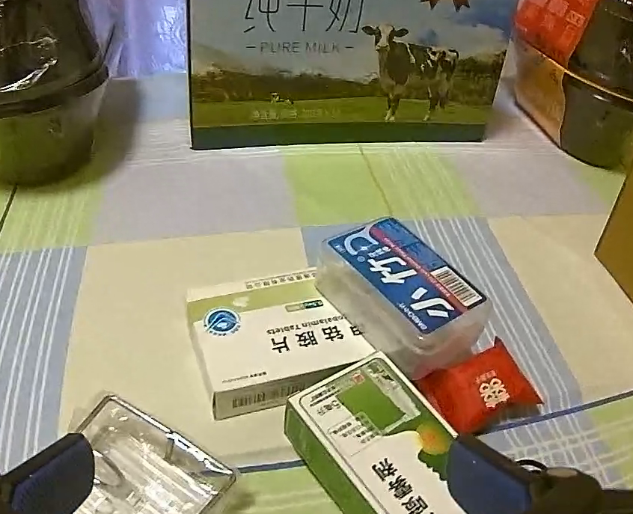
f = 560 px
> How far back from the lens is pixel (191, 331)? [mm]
284 mm
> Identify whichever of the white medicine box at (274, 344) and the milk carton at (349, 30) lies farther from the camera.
the milk carton
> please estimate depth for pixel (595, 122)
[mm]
479 mm
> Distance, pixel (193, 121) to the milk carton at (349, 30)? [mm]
144 mm
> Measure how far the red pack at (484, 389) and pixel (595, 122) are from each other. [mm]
340 mm
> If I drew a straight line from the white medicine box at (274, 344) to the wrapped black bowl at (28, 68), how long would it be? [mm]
243 mm
